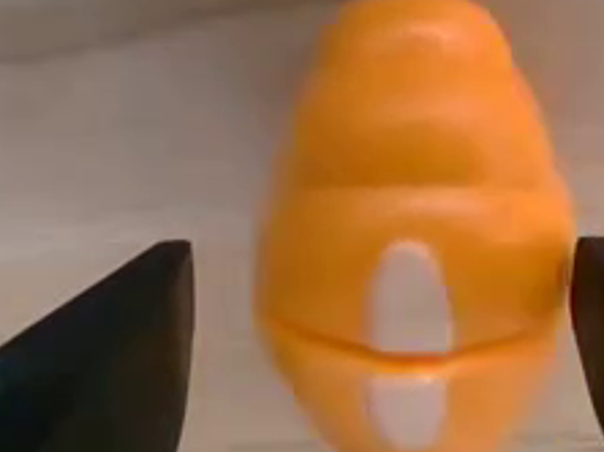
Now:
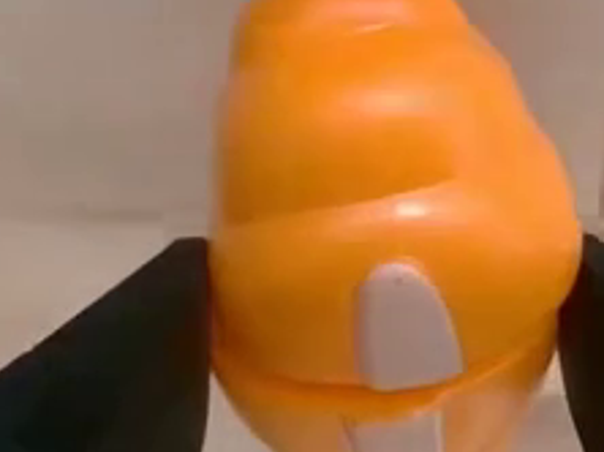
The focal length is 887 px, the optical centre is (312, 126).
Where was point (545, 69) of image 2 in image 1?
hidden
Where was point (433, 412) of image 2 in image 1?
moved
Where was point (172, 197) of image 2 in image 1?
[231, 440]
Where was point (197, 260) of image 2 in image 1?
on the gripper
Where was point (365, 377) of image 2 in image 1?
moved
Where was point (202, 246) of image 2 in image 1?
on the gripper
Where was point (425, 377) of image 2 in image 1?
moved
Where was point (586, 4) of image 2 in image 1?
out of view
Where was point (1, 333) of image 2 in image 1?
out of view
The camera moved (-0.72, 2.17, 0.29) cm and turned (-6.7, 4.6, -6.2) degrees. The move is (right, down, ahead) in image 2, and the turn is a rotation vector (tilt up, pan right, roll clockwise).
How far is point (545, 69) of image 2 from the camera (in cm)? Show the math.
Match in image 1: hidden, so can't triangulate
Depth ≈ 13.7 cm
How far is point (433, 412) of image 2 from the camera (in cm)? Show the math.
Match in image 1: it moved, so can't triangulate
Depth ≈ 9.2 cm
